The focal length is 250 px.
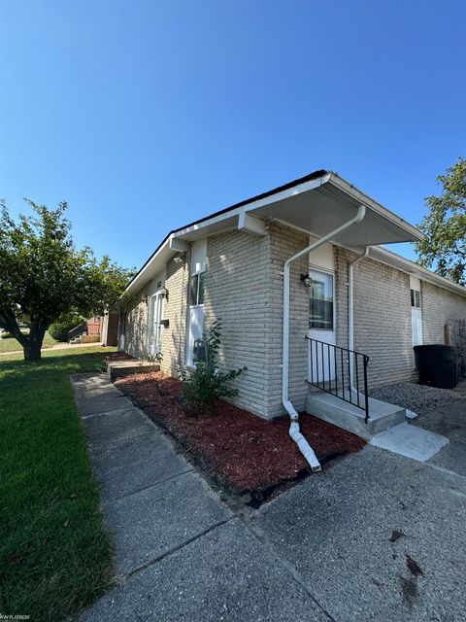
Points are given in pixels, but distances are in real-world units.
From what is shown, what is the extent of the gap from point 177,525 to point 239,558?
589mm

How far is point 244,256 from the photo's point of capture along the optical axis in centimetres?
471

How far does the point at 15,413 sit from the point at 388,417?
6.28 meters

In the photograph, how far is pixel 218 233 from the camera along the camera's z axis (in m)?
5.58

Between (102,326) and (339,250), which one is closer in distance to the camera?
(339,250)

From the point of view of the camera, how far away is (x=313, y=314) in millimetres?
5031

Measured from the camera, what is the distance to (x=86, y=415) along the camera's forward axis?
448 cm

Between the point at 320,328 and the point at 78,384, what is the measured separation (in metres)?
6.54

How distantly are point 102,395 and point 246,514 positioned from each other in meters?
4.82

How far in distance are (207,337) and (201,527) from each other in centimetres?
366

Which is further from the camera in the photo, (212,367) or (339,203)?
(212,367)

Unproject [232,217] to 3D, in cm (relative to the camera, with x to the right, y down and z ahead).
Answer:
(-1, -170, 450)

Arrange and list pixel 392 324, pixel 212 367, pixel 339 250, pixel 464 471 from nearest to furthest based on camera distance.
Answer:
pixel 464 471 < pixel 212 367 < pixel 339 250 < pixel 392 324

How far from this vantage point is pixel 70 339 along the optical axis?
23.5 meters

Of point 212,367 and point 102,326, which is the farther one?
point 102,326

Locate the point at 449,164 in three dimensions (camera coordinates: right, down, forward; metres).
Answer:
(12.66, -8.53, 14.51)

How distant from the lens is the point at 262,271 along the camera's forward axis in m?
4.24

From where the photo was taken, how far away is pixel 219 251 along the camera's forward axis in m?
5.46

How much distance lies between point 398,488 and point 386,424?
4.65 feet

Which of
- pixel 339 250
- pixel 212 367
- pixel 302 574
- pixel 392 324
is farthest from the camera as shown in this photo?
pixel 392 324

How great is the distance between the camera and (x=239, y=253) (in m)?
4.85

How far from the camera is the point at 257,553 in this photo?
5.88 ft

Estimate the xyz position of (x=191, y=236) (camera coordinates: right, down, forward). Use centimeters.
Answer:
(-103, -186, 622)
